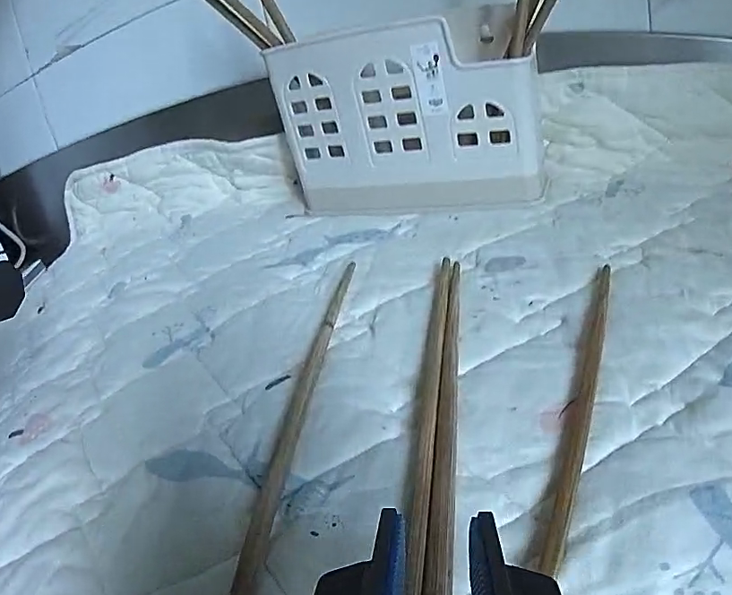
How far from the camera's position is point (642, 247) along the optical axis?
0.296 m

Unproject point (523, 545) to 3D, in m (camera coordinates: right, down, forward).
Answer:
(0.049, 0.078, 0.157)

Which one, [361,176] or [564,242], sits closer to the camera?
[564,242]

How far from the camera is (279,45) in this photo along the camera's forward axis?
1.248ft

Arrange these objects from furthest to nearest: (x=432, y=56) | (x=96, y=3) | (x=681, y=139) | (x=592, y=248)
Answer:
(x=96, y=3) → (x=681, y=139) → (x=432, y=56) → (x=592, y=248)

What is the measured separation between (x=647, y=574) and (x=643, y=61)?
0.391 meters

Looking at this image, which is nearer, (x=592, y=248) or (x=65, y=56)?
(x=592, y=248)

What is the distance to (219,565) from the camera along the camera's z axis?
0.178 m

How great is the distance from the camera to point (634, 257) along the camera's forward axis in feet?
0.944

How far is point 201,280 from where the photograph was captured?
1.297 ft

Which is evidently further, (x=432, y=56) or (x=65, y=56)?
(x=65, y=56)

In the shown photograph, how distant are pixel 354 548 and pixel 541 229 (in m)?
0.240

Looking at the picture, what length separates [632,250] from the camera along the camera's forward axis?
0.966 ft

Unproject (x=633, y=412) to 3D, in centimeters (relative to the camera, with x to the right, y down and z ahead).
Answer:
(10.3, 4.2, 19.2)

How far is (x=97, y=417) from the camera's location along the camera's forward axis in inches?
10.99

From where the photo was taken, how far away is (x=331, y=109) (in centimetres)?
39.0

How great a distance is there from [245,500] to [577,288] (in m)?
0.193

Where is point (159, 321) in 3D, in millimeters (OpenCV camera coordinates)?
(-139, 12, 354)

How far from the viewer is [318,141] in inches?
16.19

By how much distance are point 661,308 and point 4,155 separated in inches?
31.33

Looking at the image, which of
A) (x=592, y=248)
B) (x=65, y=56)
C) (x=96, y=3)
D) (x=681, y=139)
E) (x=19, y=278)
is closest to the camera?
(x=19, y=278)

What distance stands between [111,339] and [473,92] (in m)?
0.293

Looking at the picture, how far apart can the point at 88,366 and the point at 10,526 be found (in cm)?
12.9
